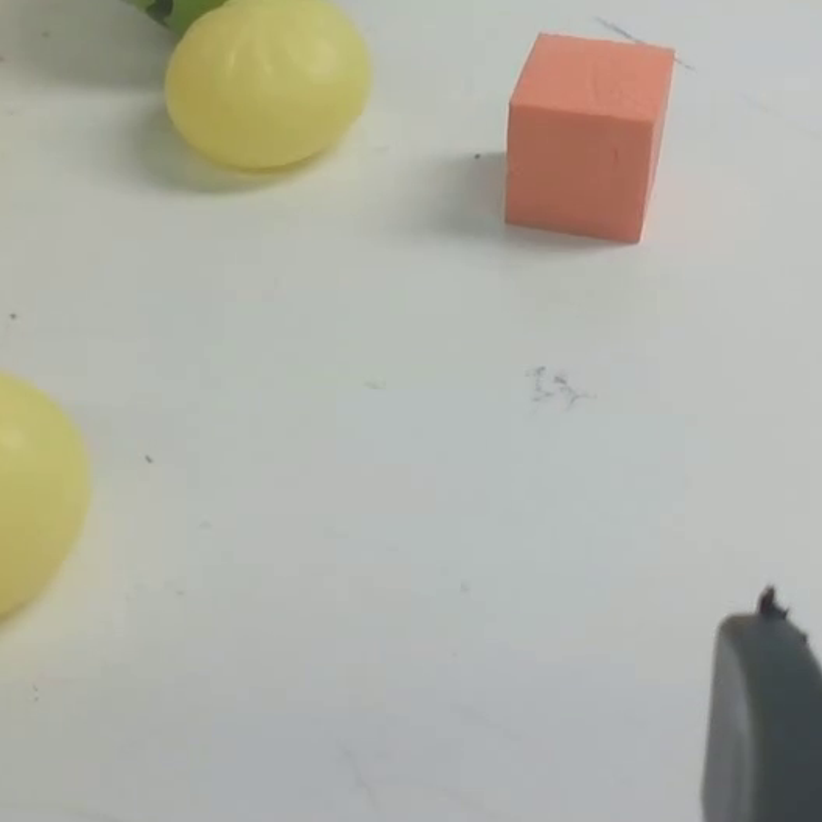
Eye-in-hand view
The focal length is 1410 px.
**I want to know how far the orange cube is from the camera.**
323 mm

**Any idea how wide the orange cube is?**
35 mm

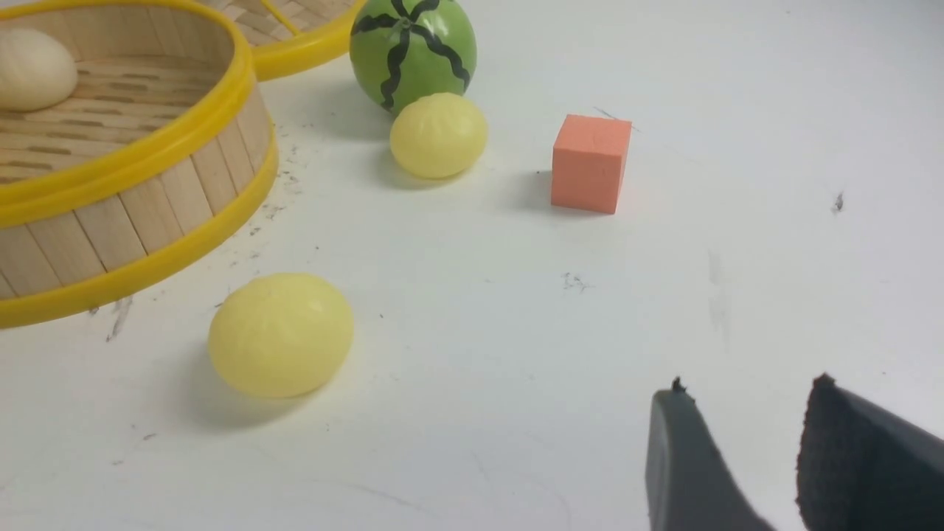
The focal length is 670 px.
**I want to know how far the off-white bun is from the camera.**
376 mm

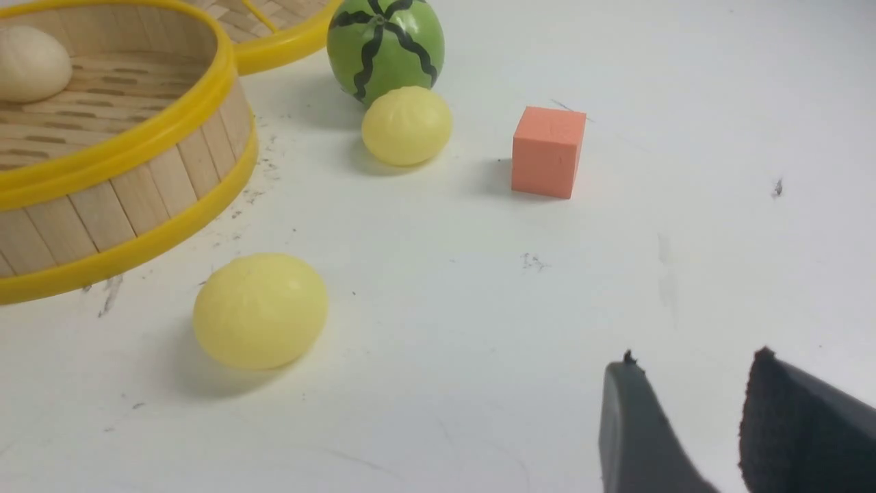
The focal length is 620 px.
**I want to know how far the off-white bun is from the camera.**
376 mm

